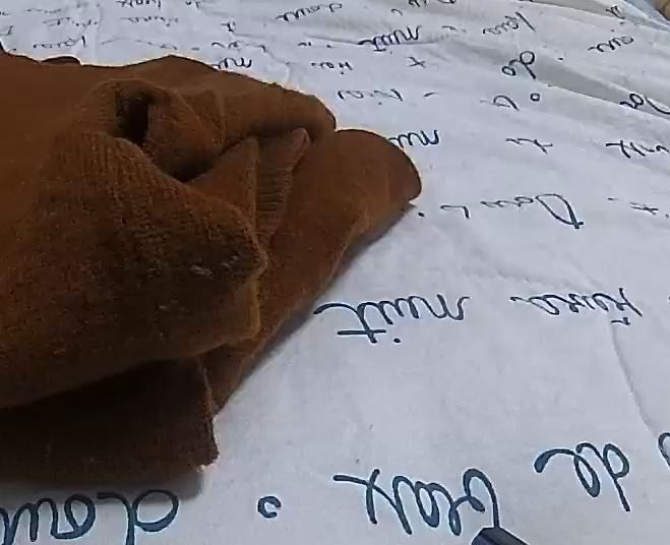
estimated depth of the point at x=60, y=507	0.143 m
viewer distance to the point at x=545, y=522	0.151 m
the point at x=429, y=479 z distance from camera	0.160 m
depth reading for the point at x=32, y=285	0.132 m
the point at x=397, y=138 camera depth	0.340 m
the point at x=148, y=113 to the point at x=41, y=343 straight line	0.070 m
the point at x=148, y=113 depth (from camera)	0.176 m
